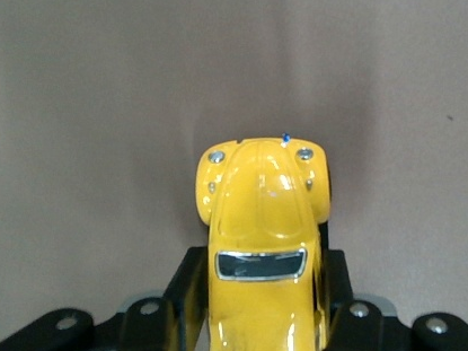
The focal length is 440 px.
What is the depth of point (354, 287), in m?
0.174
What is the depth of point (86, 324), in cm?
10.9
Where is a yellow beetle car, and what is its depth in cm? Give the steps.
Pixel: (263, 189)
Edges: (209, 259), (320, 259)
Size in the image = 320 - 209 = 111 px
True size: about 3.6 cm
Depth = focal length * true size / size in the image = 440 * 3.6 / 111 = 14.3 cm
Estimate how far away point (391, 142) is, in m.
0.168
